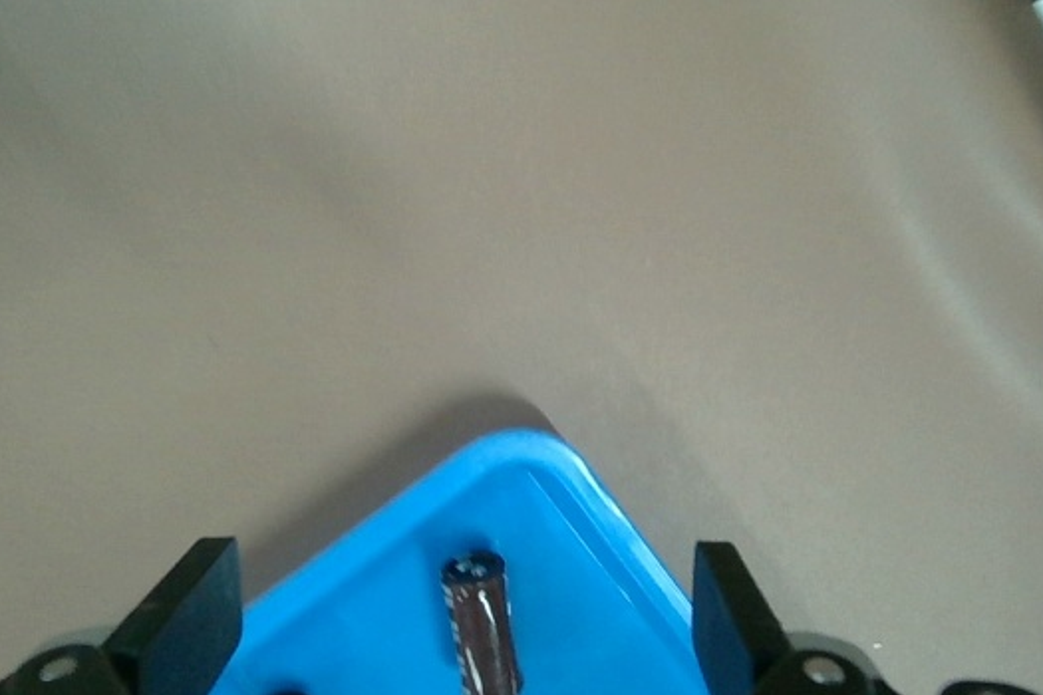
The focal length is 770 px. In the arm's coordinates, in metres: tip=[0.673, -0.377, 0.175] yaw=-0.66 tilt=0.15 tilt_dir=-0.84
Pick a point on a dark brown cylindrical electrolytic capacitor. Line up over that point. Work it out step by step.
Dark brown cylindrical electrolytic capacitor: pixel (475, 586)
Spot straight below the gripper: (433, 387)
Offset right in the picture: about 0.014 m
Offset up in the picture: about -0.078 m
Picture right, in the arm's axes = (cos(yaw), sin(yaw)) = (cos(-0.66), sin(-0.66)) = (0.790, -0.613)
Picture up, in the arm's axes = (-sin(yaw), cos(yaw)) = (0.613, 0.790)
Move = offset right * picture right + offset up * picture up = 0.014 * (0.790, -0.613) + (-0.078) * (0.613, 0.790) = (-0.037, -0.070) m
New position = tip + move = (0.673, -0.377) + (-0.037, -0.070) = (0.636, -0.447) m
Distance to move = sqrt((-0.037)^2 + (-0.070)^2) = 0.079 m
Lined up already (within 0.02 m)? 0.079 >= 0.02, so no
